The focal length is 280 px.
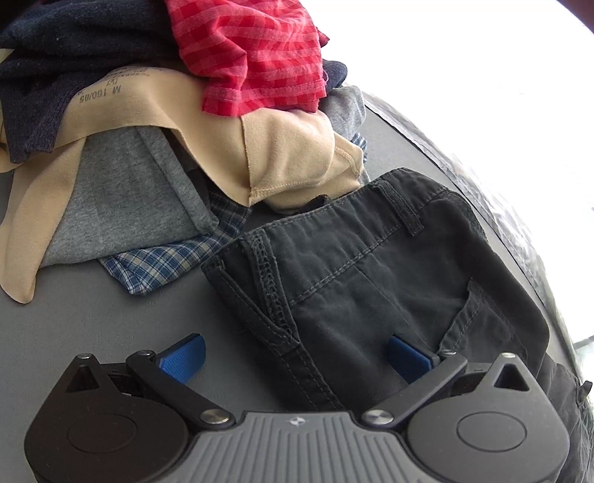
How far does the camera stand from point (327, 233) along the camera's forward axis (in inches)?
6.20

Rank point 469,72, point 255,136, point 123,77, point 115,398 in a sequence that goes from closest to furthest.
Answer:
point 115,398 → point 123,77 → point 255,136 → point 469,72

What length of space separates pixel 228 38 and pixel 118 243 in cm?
13.3

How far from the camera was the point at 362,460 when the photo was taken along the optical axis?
0.04 m

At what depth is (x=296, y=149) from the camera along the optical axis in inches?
6.53

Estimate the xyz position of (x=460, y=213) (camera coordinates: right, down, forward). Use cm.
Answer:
(13.3, -4.4, 19.7)

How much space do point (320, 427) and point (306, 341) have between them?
0.240 feet

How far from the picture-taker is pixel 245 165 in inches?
5.96

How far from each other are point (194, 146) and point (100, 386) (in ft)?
0.39

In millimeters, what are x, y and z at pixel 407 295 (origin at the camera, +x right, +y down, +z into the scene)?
(70, 18, 169)

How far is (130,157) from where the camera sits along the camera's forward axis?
4.90 inches

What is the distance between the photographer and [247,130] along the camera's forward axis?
0.472 feet

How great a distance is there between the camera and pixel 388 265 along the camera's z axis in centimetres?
17.3

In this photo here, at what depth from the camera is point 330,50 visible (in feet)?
1.22

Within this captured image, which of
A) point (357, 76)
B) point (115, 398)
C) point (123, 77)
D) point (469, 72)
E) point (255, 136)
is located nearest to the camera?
point (115, 398)

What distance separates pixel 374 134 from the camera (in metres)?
0.31

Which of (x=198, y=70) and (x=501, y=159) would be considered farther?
(x=501, y=159)

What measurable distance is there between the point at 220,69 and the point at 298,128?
0.07 meters

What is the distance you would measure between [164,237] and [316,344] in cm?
10.9

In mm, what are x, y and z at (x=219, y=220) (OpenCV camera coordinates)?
(-50, -30, 170)

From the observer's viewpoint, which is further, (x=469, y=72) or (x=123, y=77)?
(x=469, y=72)

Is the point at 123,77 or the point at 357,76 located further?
the point at 357,76

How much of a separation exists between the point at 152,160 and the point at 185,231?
0.05 meters
